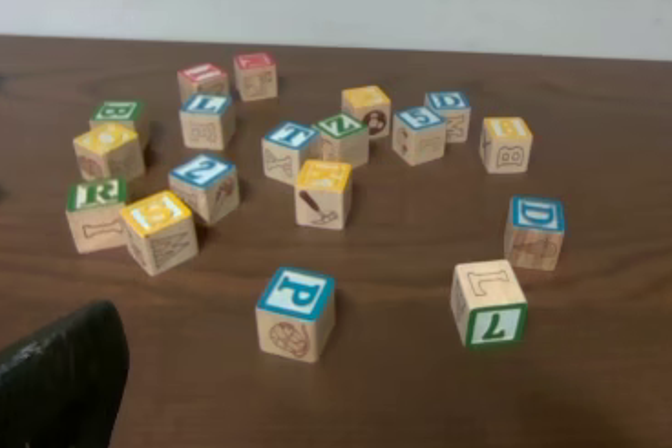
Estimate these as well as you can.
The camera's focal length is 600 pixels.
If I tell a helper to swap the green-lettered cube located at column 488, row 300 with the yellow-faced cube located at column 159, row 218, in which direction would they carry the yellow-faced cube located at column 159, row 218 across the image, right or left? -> right
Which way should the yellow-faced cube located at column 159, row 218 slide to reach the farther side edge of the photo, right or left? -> right
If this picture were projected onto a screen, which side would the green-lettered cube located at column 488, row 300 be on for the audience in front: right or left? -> right
